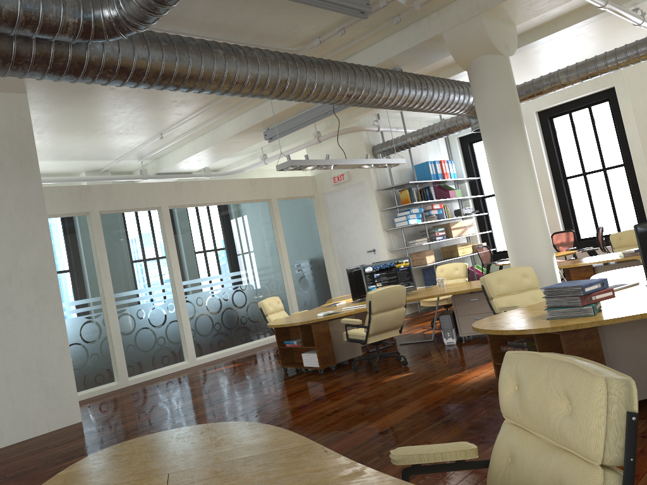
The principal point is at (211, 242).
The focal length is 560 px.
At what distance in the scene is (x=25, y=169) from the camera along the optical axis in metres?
7.41

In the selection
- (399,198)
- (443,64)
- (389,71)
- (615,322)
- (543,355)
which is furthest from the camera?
(399,198)

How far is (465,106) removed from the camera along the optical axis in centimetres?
853

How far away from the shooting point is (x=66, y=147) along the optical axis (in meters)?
10.5

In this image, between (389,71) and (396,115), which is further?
(396,115)

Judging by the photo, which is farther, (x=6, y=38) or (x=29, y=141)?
(x=29, y=141)

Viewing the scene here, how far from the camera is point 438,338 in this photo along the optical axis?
845 cm

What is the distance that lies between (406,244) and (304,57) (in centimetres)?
705

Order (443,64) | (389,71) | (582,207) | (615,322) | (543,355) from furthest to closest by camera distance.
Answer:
1. (582,207)
2. (443,64)
3. (389,71)
4. (615,322)
5. (543,355)

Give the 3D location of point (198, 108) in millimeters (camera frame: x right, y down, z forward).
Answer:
(-221, -2306, 9623)

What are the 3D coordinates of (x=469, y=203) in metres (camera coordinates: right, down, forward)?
(6.59, -1.01, 14.30)

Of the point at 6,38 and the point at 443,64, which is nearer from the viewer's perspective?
the point at 6,38

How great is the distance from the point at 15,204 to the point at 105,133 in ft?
10.7

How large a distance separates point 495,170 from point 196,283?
5.58 m

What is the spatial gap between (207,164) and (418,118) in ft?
17.4

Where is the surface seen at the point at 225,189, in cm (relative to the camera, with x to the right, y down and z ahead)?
(30, -110, 1158)

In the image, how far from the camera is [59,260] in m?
9.19

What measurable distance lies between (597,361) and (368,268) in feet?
14.8

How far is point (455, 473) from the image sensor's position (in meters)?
3.56

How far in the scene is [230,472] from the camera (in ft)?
7.12

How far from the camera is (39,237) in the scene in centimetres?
737

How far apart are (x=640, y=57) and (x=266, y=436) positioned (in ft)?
28.9

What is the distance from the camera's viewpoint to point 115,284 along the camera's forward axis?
32.0 ft
